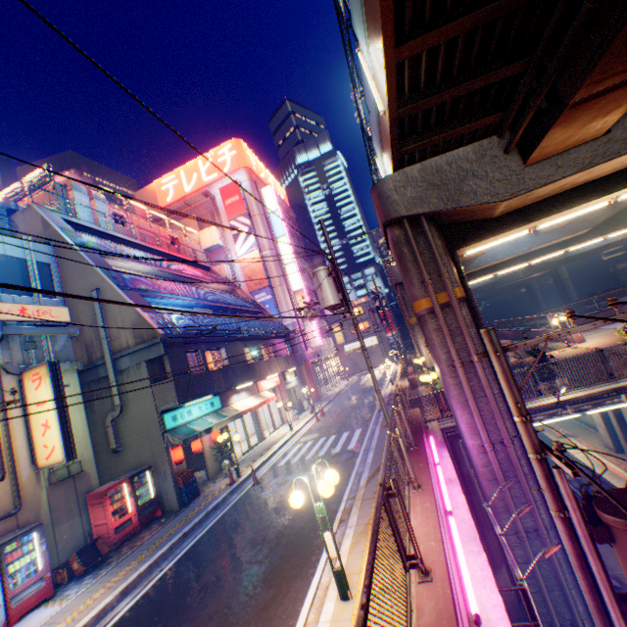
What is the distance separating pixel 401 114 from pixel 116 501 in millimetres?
16212

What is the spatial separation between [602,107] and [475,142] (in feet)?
11.5

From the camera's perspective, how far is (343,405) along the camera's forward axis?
27531 mm

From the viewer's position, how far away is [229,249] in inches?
1490

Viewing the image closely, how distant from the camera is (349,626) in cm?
510

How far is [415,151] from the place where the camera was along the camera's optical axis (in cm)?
946

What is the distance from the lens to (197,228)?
37.6m

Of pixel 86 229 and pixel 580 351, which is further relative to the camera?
pixel 86 229

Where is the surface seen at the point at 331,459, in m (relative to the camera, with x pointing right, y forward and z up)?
(0.82, 14.13, -6.60)

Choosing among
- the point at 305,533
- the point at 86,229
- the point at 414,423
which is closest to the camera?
the point at 305,533

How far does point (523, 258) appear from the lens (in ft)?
74.3

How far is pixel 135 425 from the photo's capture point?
14195 millimetres

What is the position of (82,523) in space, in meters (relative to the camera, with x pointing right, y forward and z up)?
(-8.36, 11.36, -7.61)

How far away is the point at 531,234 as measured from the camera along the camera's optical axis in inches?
840

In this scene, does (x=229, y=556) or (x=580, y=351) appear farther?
(x=580, y=351)

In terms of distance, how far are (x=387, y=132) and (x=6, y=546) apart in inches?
608

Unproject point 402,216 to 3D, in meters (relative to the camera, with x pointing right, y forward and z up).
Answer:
(2.85, 10.08, 3.13)

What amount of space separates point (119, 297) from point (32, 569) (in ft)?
33.1

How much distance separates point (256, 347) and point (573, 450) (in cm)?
2296

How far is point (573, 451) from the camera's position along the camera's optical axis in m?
19.8

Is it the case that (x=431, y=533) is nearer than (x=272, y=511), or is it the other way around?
(x=431, y=533)

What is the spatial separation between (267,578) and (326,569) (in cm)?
148

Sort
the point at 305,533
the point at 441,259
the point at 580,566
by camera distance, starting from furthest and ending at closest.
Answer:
the point at 441,259, the point at 305,533, the point at 580,566
